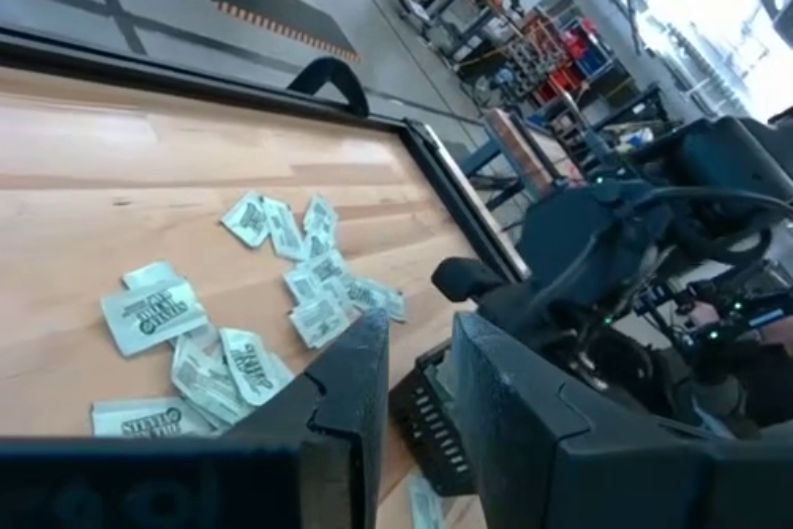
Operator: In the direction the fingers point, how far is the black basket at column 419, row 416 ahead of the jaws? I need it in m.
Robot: 0.229
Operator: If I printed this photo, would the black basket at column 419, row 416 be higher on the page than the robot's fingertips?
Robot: no
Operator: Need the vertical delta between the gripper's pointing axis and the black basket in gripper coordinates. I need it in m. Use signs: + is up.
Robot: -0.199
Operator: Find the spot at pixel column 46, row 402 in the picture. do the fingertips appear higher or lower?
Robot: higher
